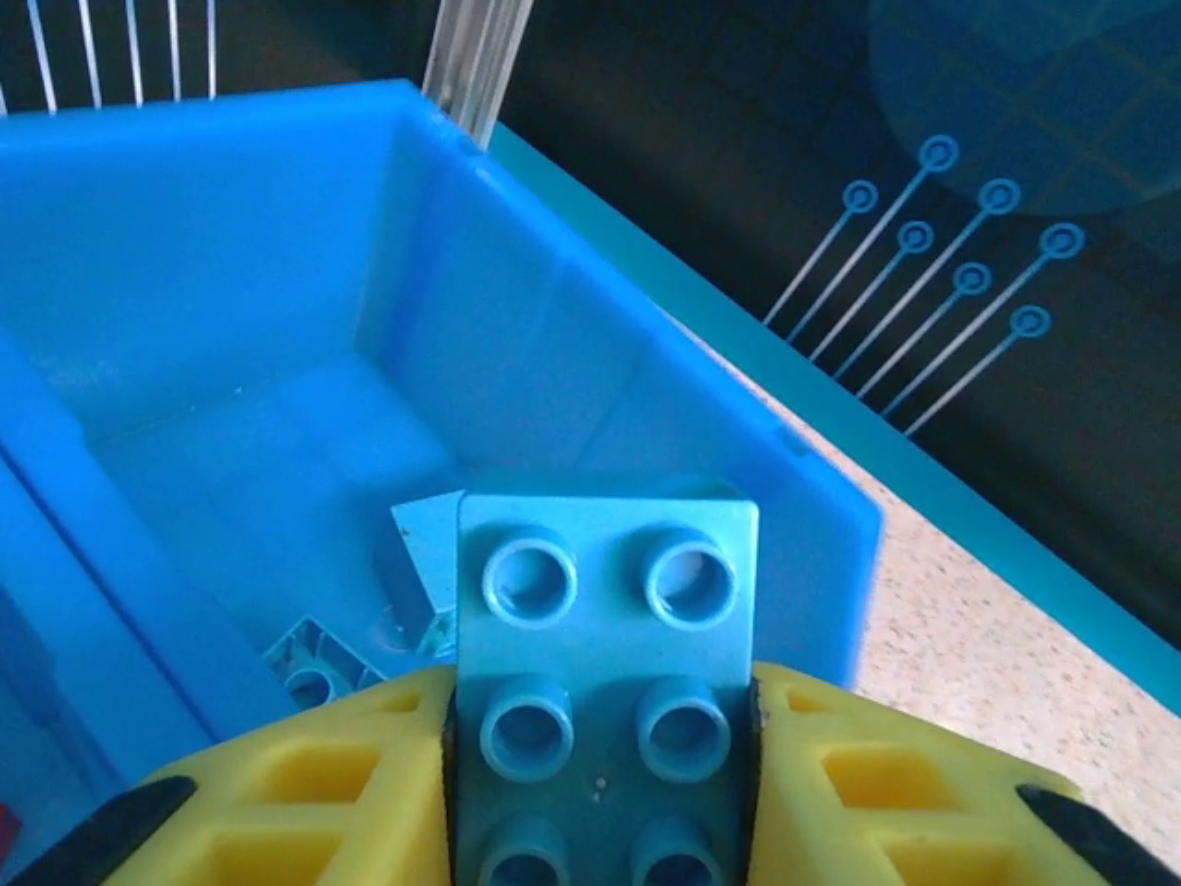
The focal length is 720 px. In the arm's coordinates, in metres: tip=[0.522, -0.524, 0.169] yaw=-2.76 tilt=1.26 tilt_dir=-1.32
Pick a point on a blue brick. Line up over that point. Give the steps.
Blue brick: pixel (604, 598)
Going straight down, the gripper lands at: (600, 705)
Gap right in the picture ≈ -0.009 m
Gap up in the picture ≈ 0.001 m
Picture right, in the arm's axes = (cos(yaw), sin(yaw)) = (cos(-2.76), sin(-2.76)) = (-0.928, -0.372)
Picture up, in the arm's axes = (-sin(yaw), cos(yaw)) = (0.372, -0.928)
Move = gap right × picture right + gap up × picture up = -0.009 × (-0.928, -0.372) + 0.001 × (0.372, -0.928) = (0.009, 0.002) m
Goal = tip + move = (0.522, -0.524) + (0.009, 0.002) = (0.531, -0.522) m
Length of the move = √(0.009² + 0.002²) = 0.009 m
Already lined up (within 0.02 m)? 0.009 < 0.02, so yes
